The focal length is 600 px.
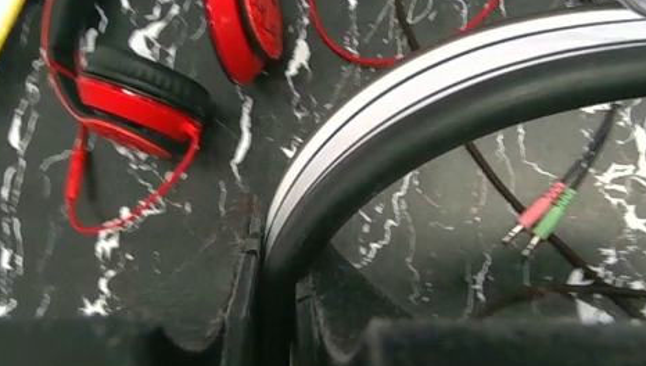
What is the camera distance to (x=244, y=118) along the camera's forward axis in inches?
16.76

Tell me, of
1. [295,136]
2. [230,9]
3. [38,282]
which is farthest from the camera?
[38,282]

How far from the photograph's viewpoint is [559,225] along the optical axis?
371 mm

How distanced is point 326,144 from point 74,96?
363 millimetres

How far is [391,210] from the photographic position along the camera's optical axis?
394mm

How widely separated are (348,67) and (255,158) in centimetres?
9.1

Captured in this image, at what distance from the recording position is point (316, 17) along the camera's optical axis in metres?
0.422

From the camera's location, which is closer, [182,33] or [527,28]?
[527,28]

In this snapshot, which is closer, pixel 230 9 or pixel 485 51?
pixel 485 51

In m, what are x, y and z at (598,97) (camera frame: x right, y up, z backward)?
(0.041, 0.013, -0.092)

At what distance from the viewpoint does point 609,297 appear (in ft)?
1.183

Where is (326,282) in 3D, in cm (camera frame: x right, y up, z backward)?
(0.0, -1.5, -9.4)

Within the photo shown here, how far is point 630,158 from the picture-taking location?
36.7 centimetres

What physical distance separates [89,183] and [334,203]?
394 mm

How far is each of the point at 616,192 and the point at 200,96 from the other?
0.854 feet

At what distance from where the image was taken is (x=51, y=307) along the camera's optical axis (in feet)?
1.446

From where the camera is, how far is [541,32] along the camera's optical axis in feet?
0.301

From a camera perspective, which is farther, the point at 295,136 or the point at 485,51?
the point at 295,136

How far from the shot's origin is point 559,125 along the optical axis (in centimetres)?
37.8

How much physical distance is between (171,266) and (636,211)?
300mm

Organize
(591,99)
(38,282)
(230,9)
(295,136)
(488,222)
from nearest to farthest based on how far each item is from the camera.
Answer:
(591,99), (230,9), (488,222), (295,136), (38,282)

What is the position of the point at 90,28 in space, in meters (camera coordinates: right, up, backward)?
(-0.188, 0.125, -0.466)

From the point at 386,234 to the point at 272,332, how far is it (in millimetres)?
296
